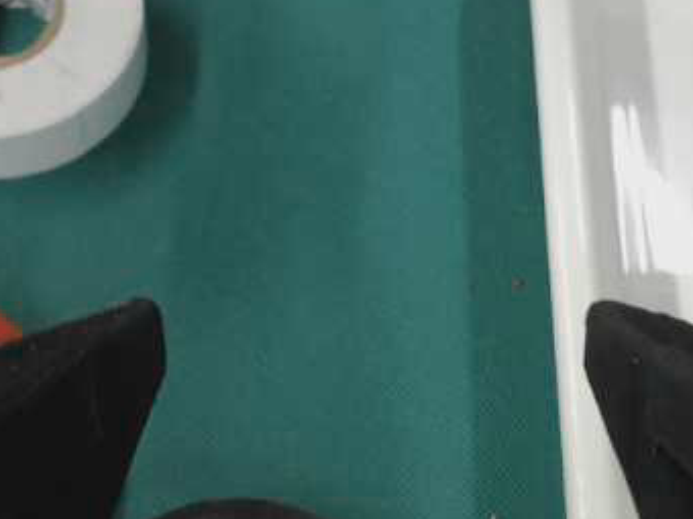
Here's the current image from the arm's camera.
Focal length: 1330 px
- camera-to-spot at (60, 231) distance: 12.6 in.
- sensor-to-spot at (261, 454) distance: 11.8 in.
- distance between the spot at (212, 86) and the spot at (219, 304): 2.5 in.
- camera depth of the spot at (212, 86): 13.5 in.
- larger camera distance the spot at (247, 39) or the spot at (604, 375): The spot at (247, 39).
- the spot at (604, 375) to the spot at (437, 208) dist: 7.2 in.
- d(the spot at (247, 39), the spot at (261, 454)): 4.6 in.
